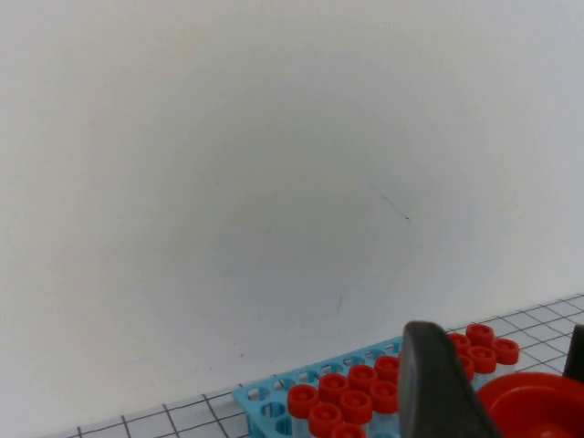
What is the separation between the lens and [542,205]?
878 millimetres

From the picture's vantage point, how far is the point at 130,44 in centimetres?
55.6

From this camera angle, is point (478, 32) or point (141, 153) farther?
point (478, 32)

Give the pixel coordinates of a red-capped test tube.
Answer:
(538,405)

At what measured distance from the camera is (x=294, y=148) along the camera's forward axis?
2.171 feet

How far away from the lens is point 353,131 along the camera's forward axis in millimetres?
692

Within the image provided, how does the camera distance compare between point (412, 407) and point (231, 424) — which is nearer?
point (412, 407)

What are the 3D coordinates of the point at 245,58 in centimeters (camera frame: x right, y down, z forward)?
(-5.3, -18.2, 61.0)

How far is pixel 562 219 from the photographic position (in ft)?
2.97

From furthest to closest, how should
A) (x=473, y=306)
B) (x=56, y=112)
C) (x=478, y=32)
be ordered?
(x=473, y=306)
(x=478, y=32)
(x=56, y=112)

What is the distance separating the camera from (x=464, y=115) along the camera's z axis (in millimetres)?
765

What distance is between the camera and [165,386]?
0.67 m

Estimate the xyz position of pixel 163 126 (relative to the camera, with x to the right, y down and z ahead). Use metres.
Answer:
(-0.139, -0.105, 0.591)

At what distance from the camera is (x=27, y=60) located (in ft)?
1.71

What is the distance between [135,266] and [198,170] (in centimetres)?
12.8

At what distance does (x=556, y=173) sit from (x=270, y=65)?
1.674ft

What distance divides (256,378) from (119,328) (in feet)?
0.63

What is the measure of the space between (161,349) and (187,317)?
49mm
